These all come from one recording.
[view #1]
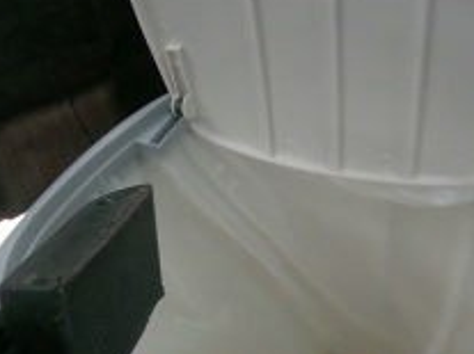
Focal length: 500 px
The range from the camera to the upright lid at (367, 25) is 172 mm.
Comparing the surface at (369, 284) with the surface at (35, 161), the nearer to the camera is the surface at (369, 284).
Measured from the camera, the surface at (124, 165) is 220 mm away.
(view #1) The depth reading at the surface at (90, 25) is 1190 mm.
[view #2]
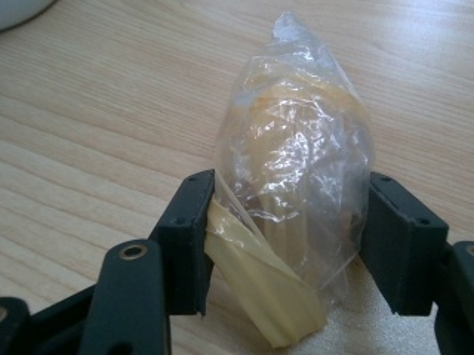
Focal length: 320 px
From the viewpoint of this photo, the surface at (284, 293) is 70 mm away.
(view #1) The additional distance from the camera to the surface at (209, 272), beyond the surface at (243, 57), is 63 mm.
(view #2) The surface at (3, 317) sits 52 mm from the camera.
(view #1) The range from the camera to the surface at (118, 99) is 1324 mm.
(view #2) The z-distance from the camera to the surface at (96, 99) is 157 mm.
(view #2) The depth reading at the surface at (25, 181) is 134 mm.
